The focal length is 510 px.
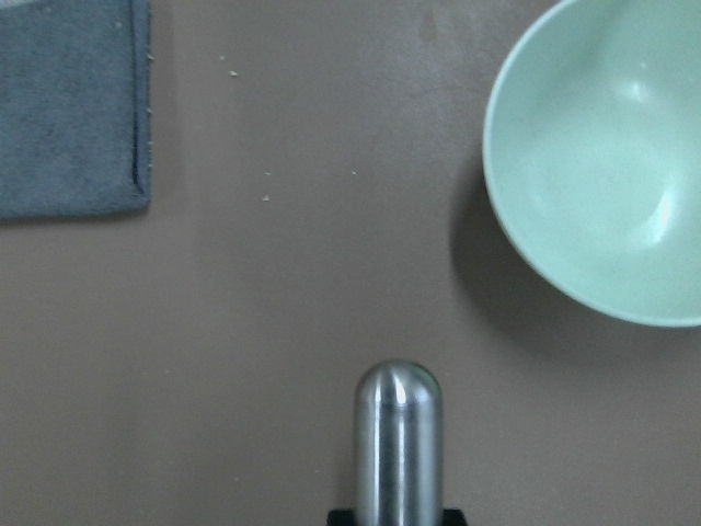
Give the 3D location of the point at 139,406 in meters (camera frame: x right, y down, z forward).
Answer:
(-0.107, 0.073, 0.256)

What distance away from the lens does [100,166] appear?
0.827 feet

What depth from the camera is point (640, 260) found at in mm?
229

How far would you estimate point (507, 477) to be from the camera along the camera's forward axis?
0.239m

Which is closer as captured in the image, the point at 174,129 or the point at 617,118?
the point at 617,118

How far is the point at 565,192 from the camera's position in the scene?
237 mm

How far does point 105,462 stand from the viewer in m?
0.256

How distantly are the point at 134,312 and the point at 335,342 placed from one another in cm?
10.5

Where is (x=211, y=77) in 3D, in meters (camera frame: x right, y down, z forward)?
(-0.073, -0.096, 0.263)

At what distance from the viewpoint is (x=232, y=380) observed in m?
0.253

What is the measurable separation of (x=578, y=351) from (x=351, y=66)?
0.180 m

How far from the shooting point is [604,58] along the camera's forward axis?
0.754 ft

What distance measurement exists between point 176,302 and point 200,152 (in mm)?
78

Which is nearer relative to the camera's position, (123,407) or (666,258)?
(666,258)

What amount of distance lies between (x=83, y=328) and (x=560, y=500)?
250 mm

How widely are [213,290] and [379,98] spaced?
0.129 meters

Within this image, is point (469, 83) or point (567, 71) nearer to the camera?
point (567, 71)

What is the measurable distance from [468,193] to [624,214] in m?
0.072

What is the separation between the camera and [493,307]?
24.5 centimetres

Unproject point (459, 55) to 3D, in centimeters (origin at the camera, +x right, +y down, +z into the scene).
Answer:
(5.4, -10.3, 25.4)

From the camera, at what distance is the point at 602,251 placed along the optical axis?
0.233m
